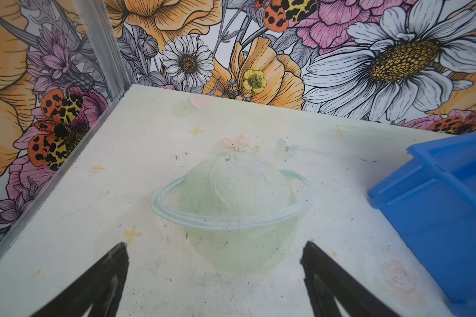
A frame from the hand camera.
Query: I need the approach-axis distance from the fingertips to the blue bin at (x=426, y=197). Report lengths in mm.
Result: 123
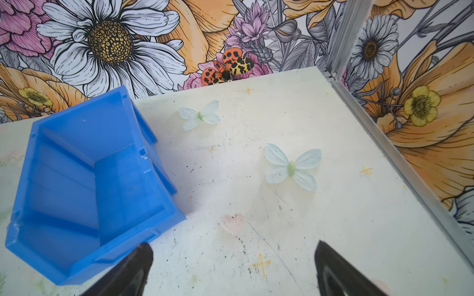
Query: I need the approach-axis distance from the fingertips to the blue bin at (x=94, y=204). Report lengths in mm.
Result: 169
